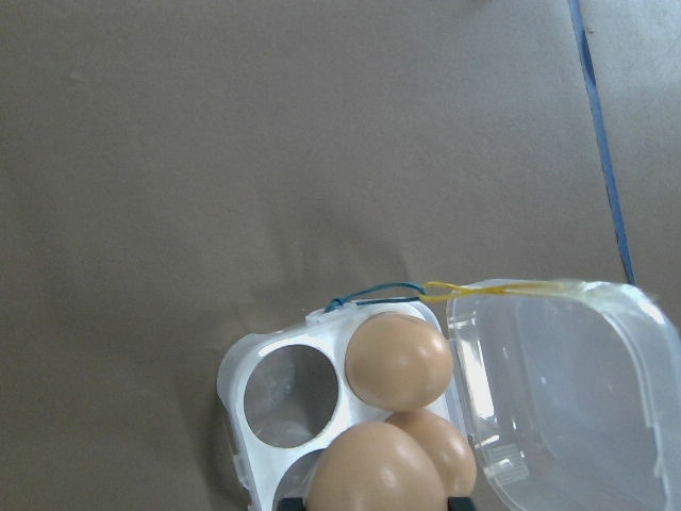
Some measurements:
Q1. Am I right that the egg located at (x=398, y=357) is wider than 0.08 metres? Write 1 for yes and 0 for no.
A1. 0

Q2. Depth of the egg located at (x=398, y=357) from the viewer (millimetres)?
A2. I'd estimate 203 millimetres.

